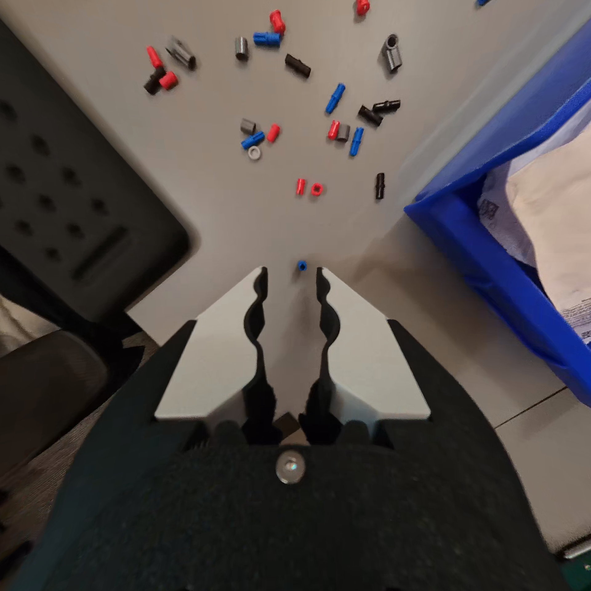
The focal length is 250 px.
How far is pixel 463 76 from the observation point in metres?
0.154

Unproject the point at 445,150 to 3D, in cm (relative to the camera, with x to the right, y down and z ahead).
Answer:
(10.0, -9.7, 16.5)

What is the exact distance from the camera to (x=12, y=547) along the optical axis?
48.86 inches

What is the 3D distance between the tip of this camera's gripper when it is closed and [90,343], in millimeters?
218

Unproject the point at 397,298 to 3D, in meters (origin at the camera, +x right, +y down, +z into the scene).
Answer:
(0.079, 0.002, 0.191)

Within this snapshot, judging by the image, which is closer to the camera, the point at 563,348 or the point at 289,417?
the point at 563,348

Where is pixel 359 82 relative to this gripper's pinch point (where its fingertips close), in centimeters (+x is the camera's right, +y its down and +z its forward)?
(4.1, -11.8, 0.3)

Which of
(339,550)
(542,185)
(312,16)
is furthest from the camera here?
(312,16)

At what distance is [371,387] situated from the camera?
2.72 inches

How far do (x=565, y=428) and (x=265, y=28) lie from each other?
389 mm

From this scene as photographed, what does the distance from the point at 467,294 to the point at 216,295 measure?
0.631 ft

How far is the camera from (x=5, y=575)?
1229 mm

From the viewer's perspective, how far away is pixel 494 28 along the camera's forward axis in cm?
14.8

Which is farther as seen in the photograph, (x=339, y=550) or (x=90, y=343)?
(x=90, y=343)

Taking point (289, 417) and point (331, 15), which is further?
point (289, 417)

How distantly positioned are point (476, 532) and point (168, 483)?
0.055 metres

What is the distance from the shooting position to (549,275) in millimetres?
145

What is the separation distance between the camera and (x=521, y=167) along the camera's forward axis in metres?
0.108

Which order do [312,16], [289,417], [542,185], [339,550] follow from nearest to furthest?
[339,550] → [542,185] → [312,16] → [289,417]

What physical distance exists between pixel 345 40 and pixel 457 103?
80mm

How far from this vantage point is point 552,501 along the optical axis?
0.246 metres

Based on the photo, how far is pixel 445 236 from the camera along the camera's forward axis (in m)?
0.138

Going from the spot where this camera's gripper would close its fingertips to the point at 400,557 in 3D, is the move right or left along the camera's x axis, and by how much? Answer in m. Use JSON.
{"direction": "right", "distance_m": 0.017}

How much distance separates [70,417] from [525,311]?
371 mm

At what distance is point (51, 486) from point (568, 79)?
189.9 centimetres

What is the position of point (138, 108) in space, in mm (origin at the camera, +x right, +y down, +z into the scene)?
(-100, -118, 157)

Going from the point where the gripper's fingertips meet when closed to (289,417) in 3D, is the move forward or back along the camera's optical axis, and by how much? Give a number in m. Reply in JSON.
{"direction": "forward", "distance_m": 0.064}
